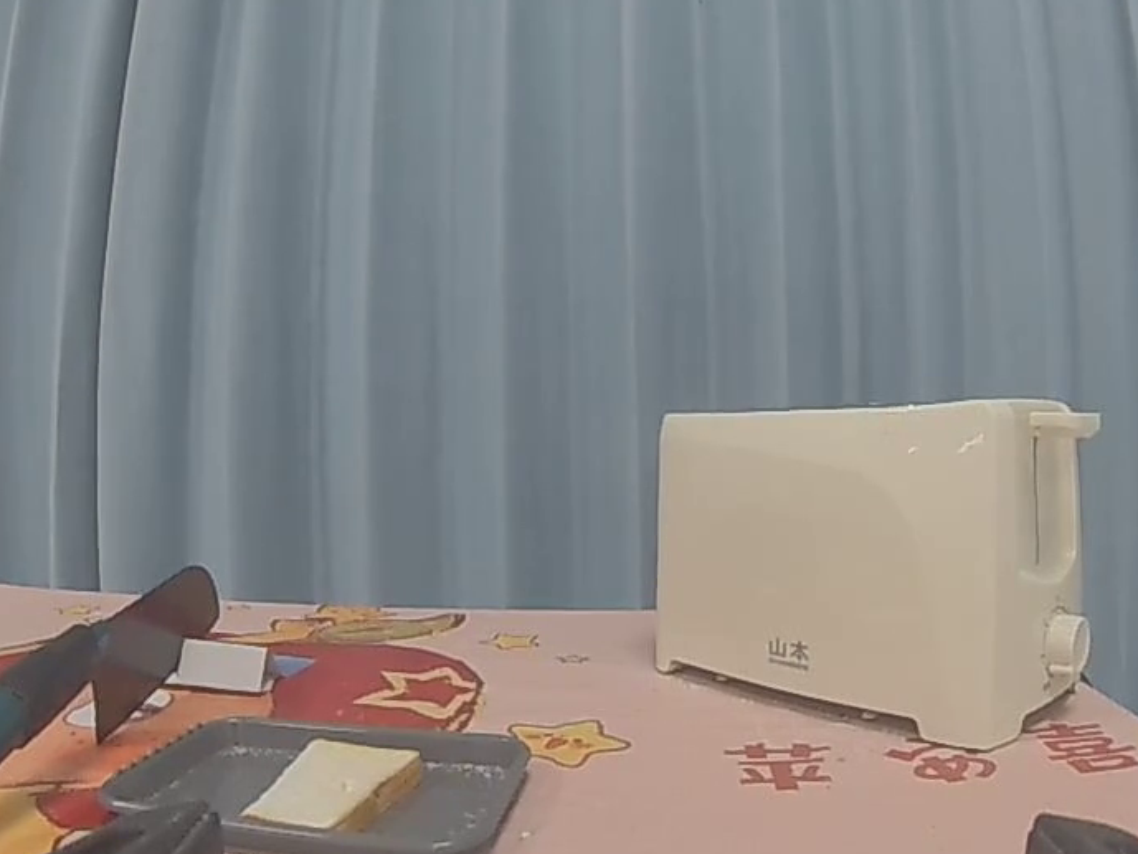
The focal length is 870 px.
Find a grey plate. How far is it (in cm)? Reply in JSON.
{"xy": [438, 830], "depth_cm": 29.4}
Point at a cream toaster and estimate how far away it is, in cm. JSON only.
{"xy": [834, 557], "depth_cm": 42.0}
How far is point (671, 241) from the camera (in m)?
1.19
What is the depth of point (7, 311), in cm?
123.8
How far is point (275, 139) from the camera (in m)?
1.24
